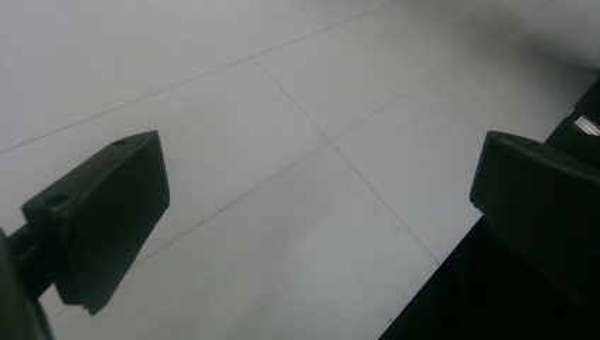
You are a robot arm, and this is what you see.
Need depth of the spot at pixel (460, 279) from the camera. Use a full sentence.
In camera coordinates, the spot at pixel (460, 279) has a depth of 19.3 centimetres.
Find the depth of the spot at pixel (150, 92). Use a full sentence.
The distance between the lens and the spot at pixel (150, 92) is 20.1 centimetres.
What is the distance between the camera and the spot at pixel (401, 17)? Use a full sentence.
In camera coordinates, the spot at pixel (401, 17) has a depth of 31.3 centimetres.
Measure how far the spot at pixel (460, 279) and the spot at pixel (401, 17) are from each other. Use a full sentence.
The spot at pixel (460, 279) and the spot at pixel (401, 17) are 25.6 centimetres apart.
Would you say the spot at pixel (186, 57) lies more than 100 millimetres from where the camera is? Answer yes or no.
yes
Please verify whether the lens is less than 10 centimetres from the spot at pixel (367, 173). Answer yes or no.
no
